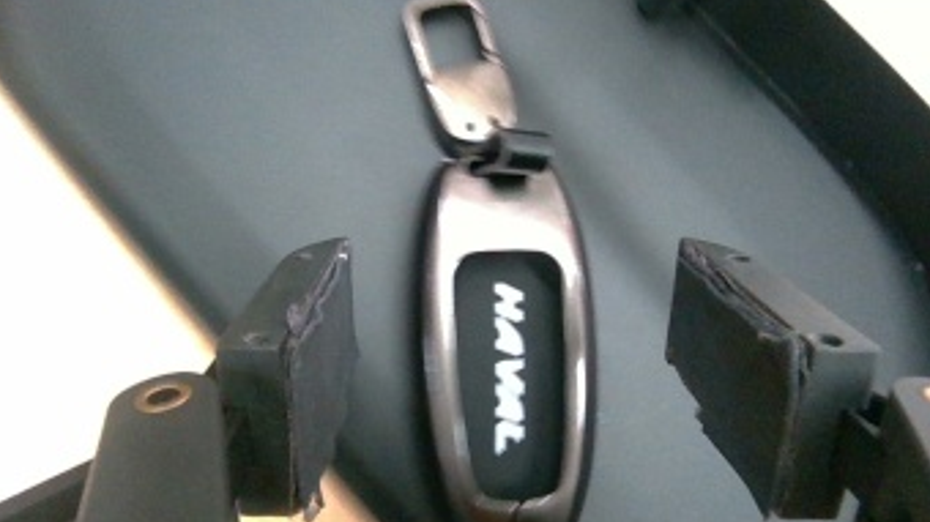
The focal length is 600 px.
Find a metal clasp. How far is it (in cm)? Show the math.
Location: (469, 88)
Opposite edges: (426, 83), (498, 57)
Span in pixels = √((498 − 426)² + (83 − 57)²) = 77 px
True span ≈ 2.1 cm
Distance from the camera = focal length × true span / span in pixels = 600 × 2.1 / 77 = 16.4 cm
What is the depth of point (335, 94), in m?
0.154
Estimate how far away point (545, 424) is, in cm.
11.9
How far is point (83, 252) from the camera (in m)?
0.139
